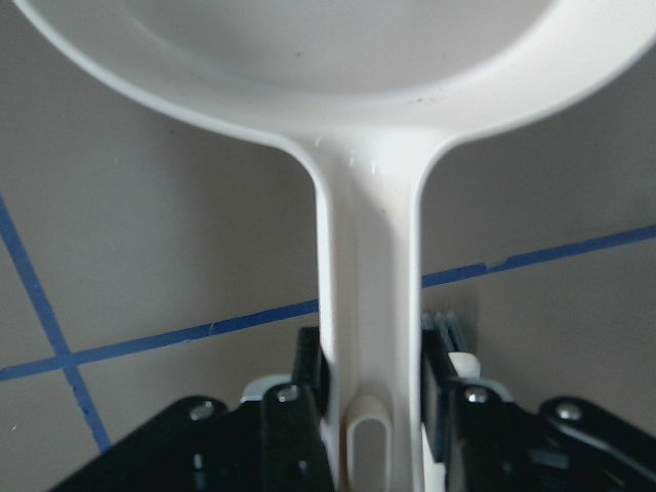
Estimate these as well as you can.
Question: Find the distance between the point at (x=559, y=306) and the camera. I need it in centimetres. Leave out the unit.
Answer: 34.4

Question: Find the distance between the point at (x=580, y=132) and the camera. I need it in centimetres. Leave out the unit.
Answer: 30.5

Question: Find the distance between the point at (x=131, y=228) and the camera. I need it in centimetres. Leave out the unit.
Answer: 27.9

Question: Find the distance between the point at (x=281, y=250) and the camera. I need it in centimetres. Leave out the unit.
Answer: 30.1

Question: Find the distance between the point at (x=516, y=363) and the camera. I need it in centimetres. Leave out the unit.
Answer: 35.3

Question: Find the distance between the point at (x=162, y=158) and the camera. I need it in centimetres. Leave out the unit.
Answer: 27.1

